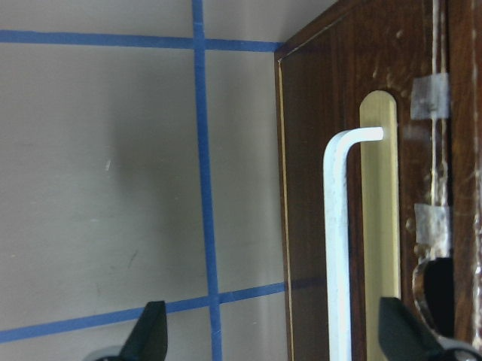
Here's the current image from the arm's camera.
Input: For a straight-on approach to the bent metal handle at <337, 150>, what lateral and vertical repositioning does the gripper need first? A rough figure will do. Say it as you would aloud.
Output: Right: one inch and up: three inches
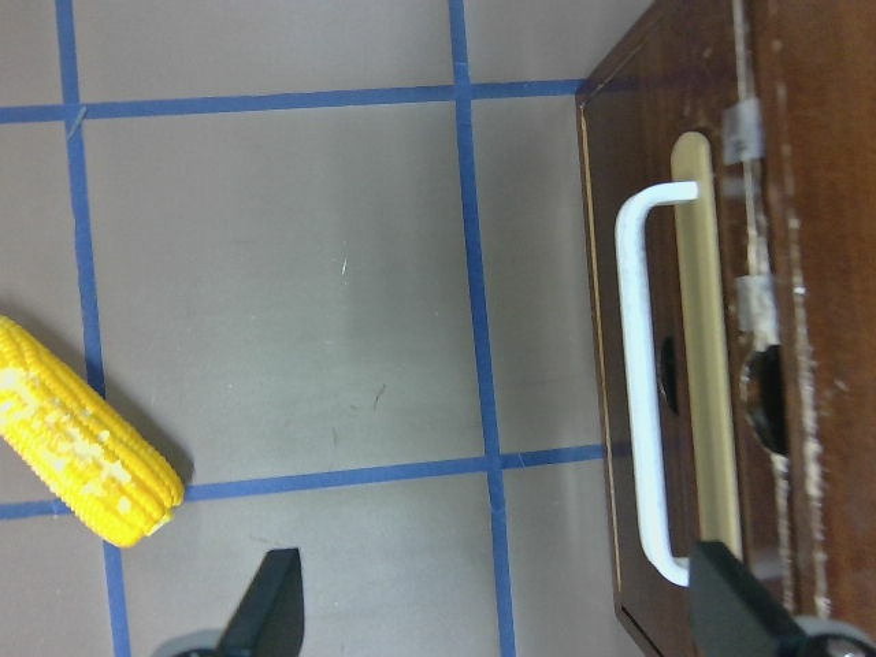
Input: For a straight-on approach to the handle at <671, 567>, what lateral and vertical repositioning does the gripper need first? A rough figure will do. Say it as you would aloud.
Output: Right: three inches and down: two inches
